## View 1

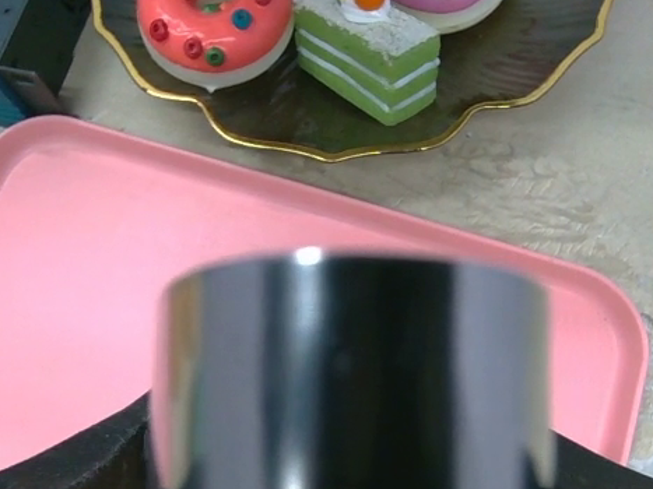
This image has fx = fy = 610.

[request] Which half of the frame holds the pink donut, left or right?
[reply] left
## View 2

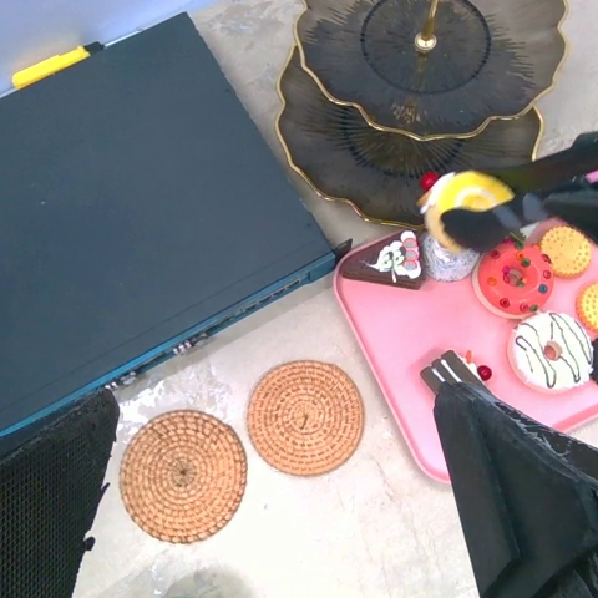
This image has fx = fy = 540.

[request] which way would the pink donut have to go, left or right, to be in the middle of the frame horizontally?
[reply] left
